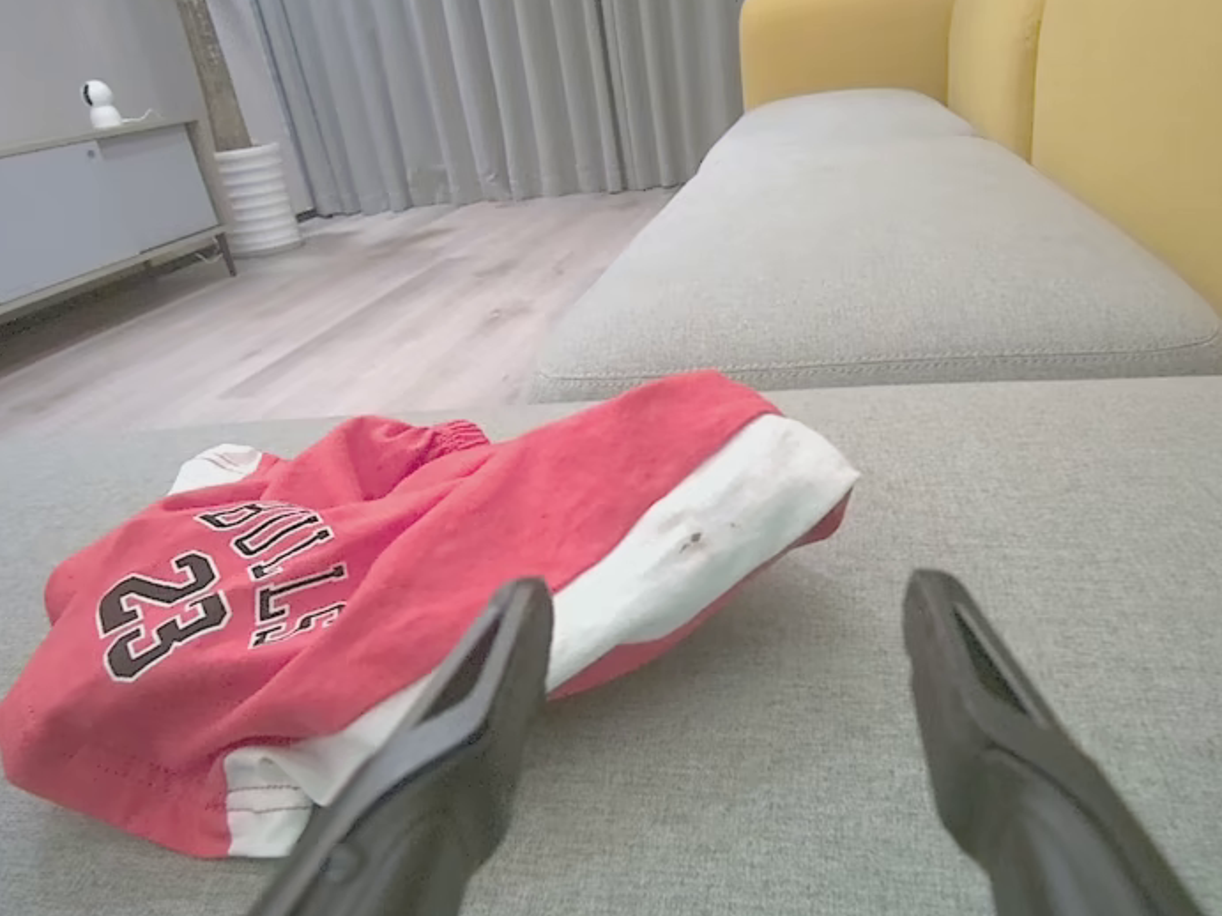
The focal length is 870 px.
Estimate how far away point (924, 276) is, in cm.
69.1
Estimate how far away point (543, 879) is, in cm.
20.8
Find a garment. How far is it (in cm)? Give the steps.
Location: (262, 614)
Edge pixels: (9, 778), (744, 387)
Size in the image = sqrt((744 - 9)^2 + (778 - 387)^2) = 833 px
Real size: about 22.2 cm
Distance from the camera = focal length * real size / size in the image = 870 * 22.2 / 833 = 23.2 cm
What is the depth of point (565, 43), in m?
3.519
